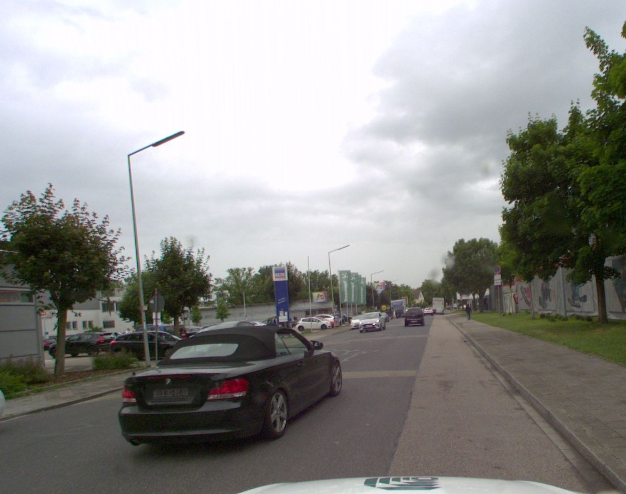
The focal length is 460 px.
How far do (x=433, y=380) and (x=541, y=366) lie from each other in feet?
7.73

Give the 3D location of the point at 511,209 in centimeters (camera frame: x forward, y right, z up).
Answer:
(1777, 819, 154)

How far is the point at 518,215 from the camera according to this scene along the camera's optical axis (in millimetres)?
17593

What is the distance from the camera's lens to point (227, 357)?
5.26 m

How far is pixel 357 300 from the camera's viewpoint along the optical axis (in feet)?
195

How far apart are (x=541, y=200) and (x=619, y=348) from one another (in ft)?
24.9

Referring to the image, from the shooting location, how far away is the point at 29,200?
1776 cm

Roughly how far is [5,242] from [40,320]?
5.49 m

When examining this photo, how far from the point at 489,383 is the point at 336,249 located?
42.1 metres

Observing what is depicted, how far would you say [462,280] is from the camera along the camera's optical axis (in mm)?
59307

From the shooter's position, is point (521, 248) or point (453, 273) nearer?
point (521, 248)

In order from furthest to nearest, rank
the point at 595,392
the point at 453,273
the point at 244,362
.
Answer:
the point at 453,273
the point at 595,392
the point at 244,362

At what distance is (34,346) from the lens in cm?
2073

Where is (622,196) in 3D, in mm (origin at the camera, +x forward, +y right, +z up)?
(9182, 6823, 1152)

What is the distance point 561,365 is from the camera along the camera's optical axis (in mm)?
8621

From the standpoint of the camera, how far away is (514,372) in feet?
27.9

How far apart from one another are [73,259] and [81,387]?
5.04m

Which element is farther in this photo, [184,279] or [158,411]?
[184,279]

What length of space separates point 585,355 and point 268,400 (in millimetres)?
8036

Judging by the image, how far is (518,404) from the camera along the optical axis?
6461 millimetres

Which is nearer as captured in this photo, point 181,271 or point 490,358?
point 490,358

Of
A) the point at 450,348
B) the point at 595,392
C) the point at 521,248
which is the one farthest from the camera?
the point at 521,248

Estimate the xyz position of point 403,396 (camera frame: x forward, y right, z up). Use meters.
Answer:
(7.33, 1.55, -2.50)
